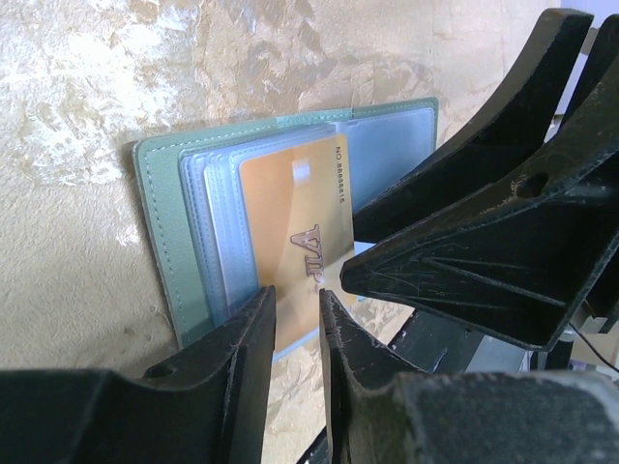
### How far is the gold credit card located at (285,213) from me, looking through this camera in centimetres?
15.0

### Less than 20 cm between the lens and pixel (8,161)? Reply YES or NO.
YES

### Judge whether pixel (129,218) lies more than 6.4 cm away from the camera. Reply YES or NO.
YES

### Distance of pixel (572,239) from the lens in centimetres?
12.2

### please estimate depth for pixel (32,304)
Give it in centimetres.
10.1

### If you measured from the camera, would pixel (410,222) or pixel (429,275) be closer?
pixel (429,275)

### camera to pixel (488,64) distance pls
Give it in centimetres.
32.1

